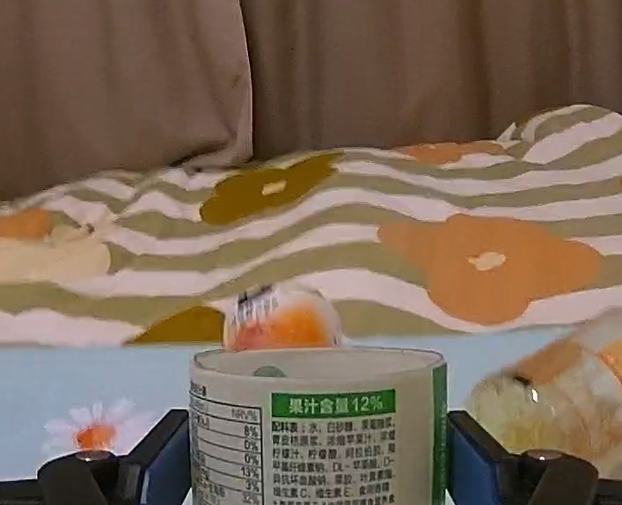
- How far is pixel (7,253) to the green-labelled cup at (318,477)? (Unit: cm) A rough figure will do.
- They're about 101 centimeters apart.
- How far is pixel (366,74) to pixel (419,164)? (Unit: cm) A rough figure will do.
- They're about 33 centimeters apart.
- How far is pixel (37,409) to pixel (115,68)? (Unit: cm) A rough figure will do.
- They're about 118 centimeters apart.
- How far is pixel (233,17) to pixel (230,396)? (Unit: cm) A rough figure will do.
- They're about 124 centimeters apart.
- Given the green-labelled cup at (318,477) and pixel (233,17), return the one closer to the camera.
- It's the green-labelled cup at (318,477).
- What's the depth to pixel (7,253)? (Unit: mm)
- Estimated at 989 millimeters.
